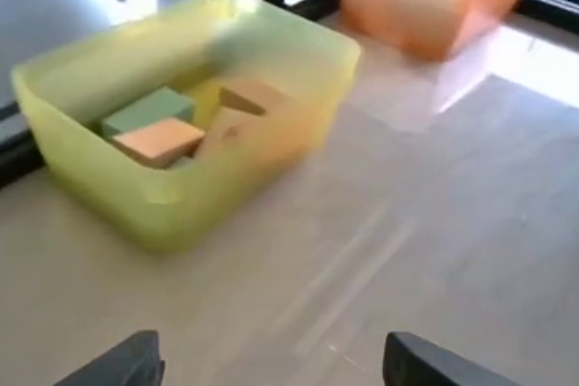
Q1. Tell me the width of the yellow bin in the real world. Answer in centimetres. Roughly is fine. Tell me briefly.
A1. Just about 20 cm.

